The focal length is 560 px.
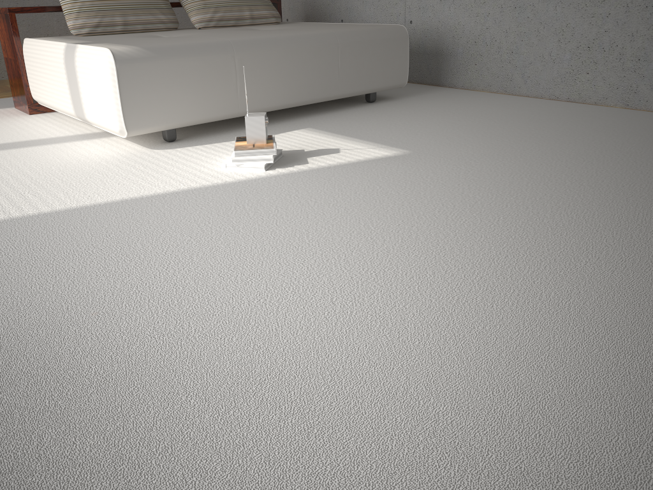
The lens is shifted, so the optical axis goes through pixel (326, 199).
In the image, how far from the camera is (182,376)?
1159 mm

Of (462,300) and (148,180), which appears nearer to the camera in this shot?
(462,300)

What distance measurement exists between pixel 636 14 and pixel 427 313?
9.78 ft

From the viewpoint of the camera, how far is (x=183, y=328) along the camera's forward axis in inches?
52.4

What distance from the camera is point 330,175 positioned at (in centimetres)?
243

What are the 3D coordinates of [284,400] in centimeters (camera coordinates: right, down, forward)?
(-8, 38, 108)

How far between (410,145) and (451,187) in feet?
2.26

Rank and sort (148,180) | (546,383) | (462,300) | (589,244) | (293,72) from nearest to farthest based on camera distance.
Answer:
(546,383) < (462,300) < (589,244) < (148,180) < (293,72)

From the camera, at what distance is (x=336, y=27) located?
3.90 m

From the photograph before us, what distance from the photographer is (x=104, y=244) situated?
1802 millimetres

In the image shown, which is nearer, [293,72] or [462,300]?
[462,300]

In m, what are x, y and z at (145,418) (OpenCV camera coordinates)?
(-0.34, 0.41, 1.05)

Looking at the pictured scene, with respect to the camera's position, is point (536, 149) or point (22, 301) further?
point (536, 149)

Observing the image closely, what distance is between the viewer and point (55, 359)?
123cm

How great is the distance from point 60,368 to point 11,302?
39cm

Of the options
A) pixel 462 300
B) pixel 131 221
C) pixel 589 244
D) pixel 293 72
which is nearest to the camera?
pixel 462 300

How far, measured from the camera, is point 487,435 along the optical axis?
0.98 metres

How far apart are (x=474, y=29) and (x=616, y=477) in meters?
3.88

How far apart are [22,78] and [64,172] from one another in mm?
1722

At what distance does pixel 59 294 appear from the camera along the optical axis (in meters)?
1.50

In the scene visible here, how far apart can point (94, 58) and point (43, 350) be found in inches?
77.2

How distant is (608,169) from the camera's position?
7.87 ft

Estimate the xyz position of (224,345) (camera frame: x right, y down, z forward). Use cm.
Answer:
(-23, 32, 126)
